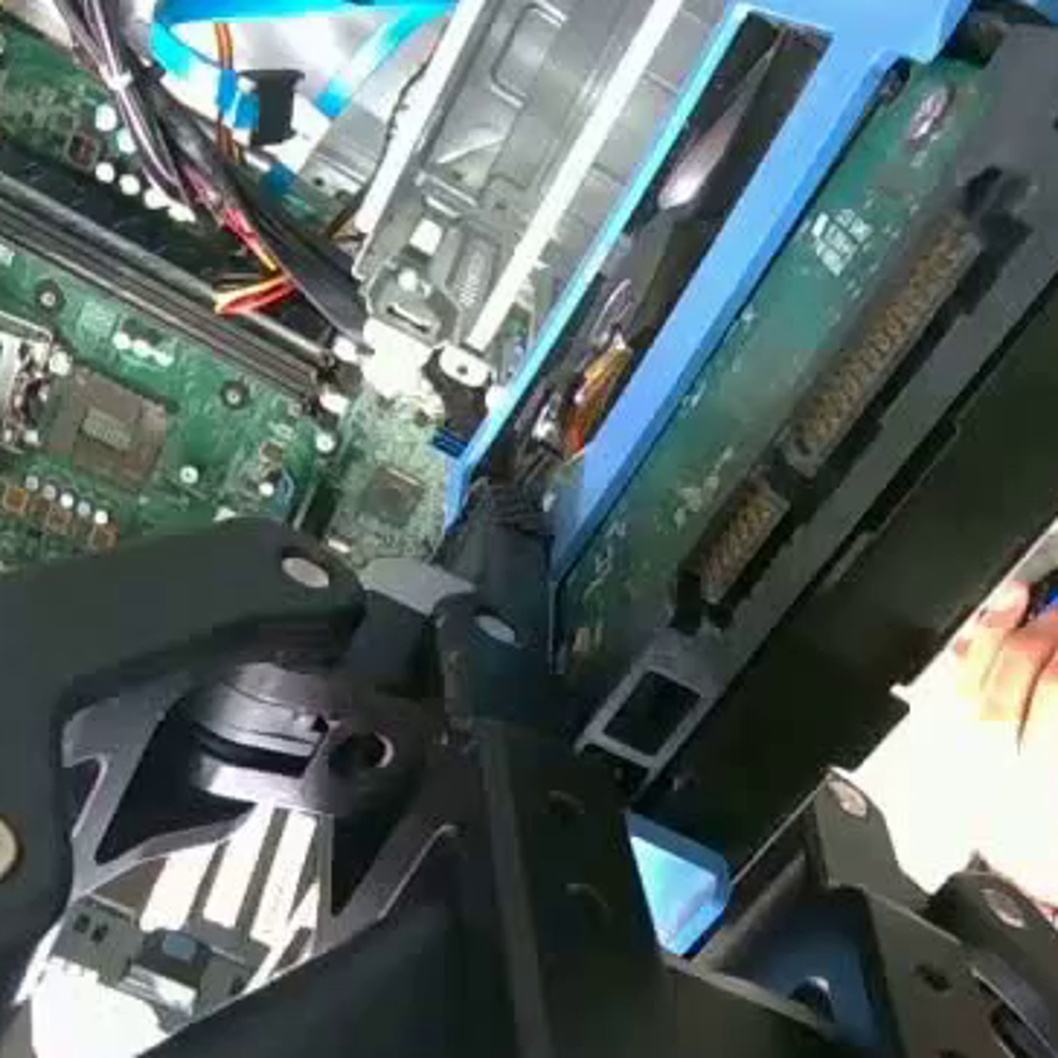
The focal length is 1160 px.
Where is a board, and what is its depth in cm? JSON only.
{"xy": [812, 295], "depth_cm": 11.2}
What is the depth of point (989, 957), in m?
0.112
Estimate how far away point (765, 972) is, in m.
0.108
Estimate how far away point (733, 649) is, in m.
0.116
